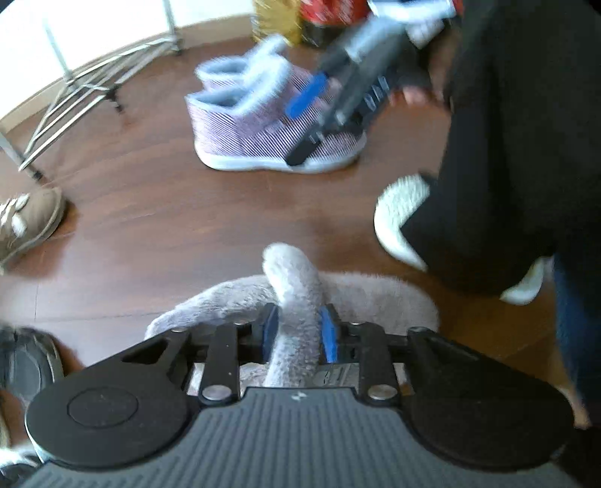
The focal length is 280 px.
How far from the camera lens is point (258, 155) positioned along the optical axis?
0.309m

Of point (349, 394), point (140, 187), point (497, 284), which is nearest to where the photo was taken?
point (349, 394)

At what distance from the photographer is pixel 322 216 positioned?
30.9cm

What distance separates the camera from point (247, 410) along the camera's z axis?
55 millimetres

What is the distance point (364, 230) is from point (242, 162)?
163 mm

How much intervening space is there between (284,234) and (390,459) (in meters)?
0.267

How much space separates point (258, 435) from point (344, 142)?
32.6cm

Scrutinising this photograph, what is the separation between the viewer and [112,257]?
286mm

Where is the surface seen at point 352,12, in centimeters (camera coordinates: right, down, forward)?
(10.9, -50.8, 43.6)

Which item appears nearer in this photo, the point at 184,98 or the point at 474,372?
the point at 474,372

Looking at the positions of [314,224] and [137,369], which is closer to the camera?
[137,369]

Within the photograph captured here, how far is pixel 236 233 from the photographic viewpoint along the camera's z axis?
0.984ft

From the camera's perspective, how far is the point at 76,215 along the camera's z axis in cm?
31.5

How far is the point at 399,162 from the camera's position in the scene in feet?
1.143

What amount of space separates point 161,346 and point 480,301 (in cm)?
30.7

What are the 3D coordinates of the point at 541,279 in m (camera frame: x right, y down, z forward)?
(0.306, 0.041, 0.258)

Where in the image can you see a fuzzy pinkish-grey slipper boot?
(293,285)

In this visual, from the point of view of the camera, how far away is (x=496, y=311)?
0.256 meters
